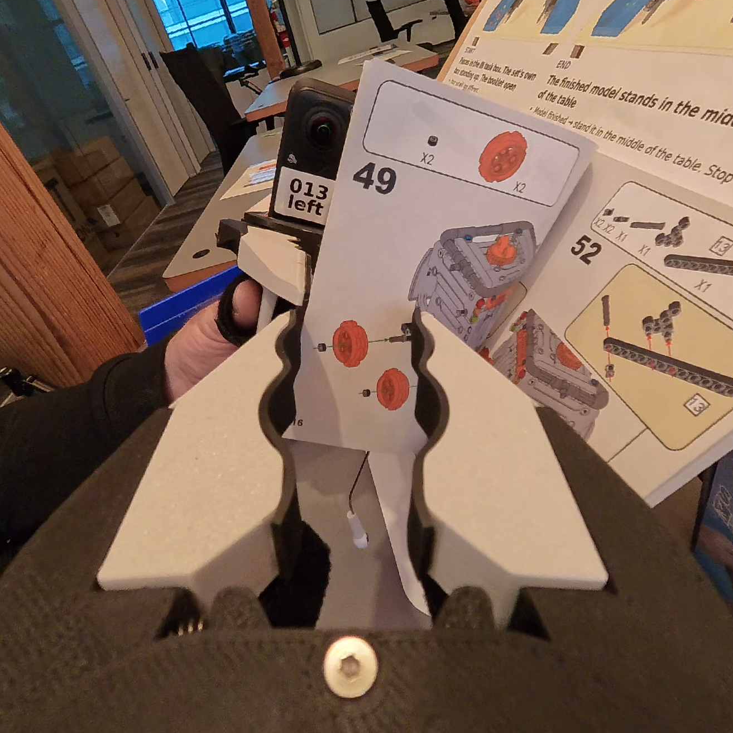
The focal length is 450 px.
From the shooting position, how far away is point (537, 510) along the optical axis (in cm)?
7.3

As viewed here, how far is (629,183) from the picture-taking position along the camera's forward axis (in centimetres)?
15.3

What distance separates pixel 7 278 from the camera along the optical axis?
65.9cm

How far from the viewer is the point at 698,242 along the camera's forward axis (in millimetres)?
126

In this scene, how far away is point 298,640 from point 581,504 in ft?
0.160

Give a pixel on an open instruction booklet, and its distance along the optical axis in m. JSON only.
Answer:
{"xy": [690, 344], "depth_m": 0.120}

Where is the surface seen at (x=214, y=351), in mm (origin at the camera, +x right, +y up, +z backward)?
(-108, 11, -314)

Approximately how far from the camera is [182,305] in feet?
1.863

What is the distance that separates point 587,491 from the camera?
7.6 cm

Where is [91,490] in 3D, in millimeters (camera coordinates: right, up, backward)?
(-45, -20, -73)

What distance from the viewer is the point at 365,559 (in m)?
0.349

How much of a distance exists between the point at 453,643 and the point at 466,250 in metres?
0.119

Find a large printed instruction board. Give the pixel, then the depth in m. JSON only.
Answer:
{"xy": [690, 25], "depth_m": 0.154}

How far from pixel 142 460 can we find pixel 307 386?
0.247 ft

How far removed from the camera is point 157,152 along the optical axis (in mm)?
4350

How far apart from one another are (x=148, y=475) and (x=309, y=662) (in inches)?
1.69
